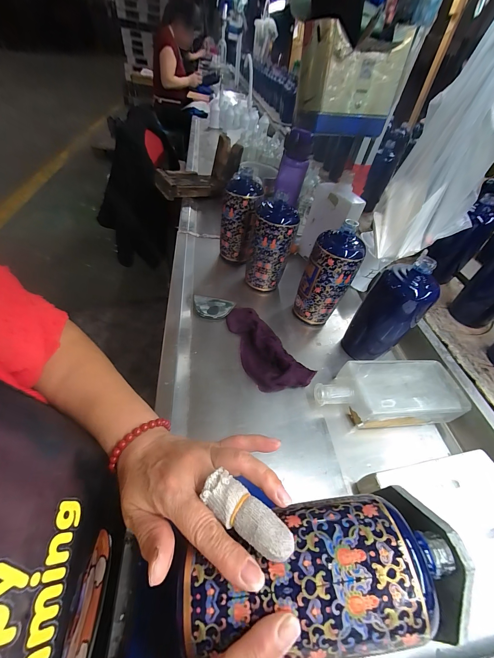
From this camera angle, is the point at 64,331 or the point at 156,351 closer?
the point at 64,331

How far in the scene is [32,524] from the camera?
17.2 cm

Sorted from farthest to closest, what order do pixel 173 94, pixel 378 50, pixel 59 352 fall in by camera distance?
pixel 173 94 → pixel 378 50 → pixel 59 352

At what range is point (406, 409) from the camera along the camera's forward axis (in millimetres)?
369

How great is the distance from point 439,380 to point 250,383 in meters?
0.298

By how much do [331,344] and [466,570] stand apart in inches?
13.28

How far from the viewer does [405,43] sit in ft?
1.373

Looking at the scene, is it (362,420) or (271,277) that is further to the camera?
(271,277)

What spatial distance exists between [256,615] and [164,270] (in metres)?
1.340

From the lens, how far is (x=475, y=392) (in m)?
0.419

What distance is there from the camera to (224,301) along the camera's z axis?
509 mm

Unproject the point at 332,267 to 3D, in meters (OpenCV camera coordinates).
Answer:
(0.136, -0.097, 0.418)

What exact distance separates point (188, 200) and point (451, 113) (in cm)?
63.8

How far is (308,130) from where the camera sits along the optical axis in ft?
1.983

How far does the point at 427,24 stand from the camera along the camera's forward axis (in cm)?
42.7

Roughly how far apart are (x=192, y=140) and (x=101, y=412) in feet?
4.300

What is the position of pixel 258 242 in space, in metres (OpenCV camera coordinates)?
(0.020, -0.160, 0.486)

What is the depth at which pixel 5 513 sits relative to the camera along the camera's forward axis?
16.2 cm

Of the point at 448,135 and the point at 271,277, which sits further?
the point at 271,277

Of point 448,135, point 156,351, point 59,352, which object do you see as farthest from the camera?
point 156,351

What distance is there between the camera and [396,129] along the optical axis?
42.73 inches

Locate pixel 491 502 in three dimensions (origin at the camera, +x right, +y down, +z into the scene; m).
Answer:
(0.278, 0.198, 0.299)

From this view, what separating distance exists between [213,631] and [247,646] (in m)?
0.026
